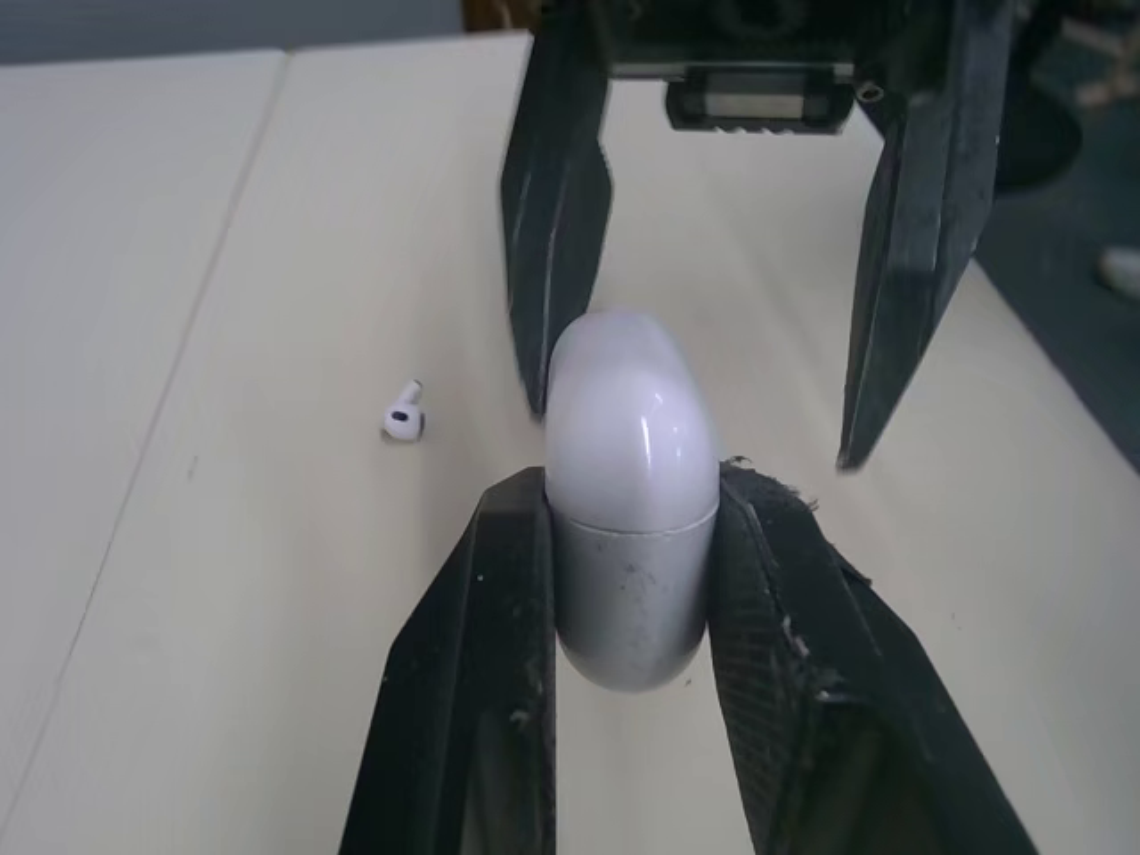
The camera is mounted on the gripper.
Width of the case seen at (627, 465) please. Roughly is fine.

2cm.

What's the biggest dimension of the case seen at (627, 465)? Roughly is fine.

5cm.

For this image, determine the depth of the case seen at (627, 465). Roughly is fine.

7cm.

